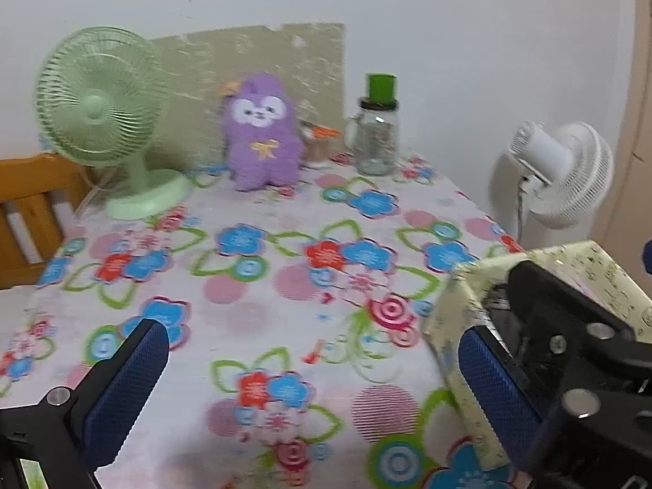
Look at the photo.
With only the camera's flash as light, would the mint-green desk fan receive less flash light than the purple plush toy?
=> no
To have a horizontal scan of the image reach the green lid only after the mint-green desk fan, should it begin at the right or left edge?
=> left
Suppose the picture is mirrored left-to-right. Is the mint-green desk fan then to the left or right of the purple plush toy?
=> right
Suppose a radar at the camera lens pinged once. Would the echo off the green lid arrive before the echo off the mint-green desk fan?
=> no
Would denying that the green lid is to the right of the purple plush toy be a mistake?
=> yes
